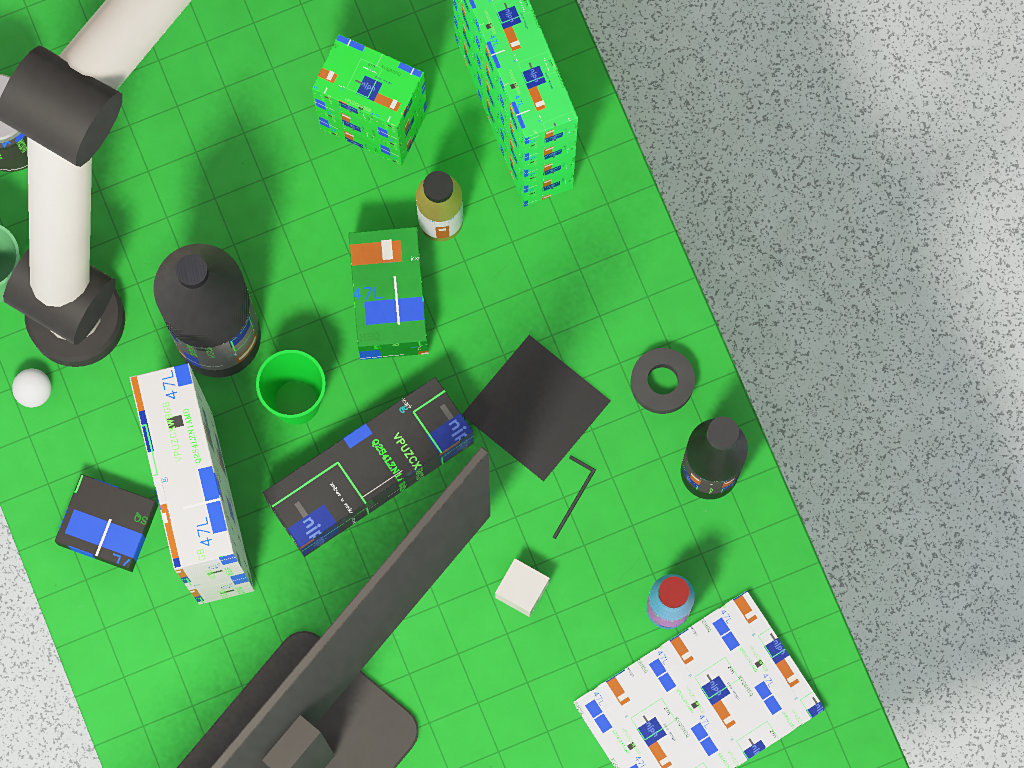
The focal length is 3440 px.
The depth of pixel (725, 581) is 3.51 m.
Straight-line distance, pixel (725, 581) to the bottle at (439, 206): 0.48 m.
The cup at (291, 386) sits 3.55 m from the camera.
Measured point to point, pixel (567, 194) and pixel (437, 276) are 0.16 m apart.
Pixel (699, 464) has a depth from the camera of 3.38 m.
